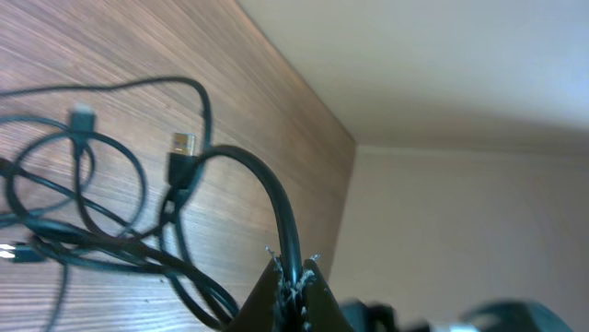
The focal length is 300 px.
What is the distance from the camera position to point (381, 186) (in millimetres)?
1003

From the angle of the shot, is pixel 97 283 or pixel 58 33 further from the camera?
pixel 97 283

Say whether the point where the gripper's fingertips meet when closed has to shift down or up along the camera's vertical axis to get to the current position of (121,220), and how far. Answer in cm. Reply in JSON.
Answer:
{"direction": "down", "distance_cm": 4.1}

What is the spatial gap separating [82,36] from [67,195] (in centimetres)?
19.1

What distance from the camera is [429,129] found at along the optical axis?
0.85m

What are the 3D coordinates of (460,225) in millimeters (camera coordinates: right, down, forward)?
(474, 167, 849)

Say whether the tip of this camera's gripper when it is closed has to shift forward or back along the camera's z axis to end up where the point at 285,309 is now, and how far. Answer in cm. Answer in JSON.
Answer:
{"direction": "back", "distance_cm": 2.4}

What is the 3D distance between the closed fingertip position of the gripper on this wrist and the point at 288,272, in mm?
16

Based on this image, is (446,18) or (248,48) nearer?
(446,18)

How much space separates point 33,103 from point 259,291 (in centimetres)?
38.7

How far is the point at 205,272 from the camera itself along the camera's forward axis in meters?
0.55

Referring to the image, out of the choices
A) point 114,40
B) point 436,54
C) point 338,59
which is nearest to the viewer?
point 114,40

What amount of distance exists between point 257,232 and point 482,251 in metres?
0.62

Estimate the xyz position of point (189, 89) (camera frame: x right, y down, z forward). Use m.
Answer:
(-0.173, -0.125, 0.485)

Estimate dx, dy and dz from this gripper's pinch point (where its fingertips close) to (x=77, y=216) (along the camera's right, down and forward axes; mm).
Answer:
(-268, 27, 270)

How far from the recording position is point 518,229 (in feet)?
2.56

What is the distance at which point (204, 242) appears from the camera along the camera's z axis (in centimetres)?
53.9

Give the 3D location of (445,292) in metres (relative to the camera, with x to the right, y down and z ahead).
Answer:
(0.416, 0.347, 0.816)

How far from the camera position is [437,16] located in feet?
1.56

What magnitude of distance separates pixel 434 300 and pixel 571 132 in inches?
21.21

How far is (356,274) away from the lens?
95.2cm

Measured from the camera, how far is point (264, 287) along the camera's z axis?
7.1 centimetres

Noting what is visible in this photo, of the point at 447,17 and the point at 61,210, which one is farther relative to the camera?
the point at 447,17

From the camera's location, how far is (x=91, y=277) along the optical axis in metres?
0.38

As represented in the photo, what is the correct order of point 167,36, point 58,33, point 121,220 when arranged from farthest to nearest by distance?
point 167,36
point 121,220
point 58,33

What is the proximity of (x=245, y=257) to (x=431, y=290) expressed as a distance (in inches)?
21.70

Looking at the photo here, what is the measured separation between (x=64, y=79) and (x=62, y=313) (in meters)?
0.28
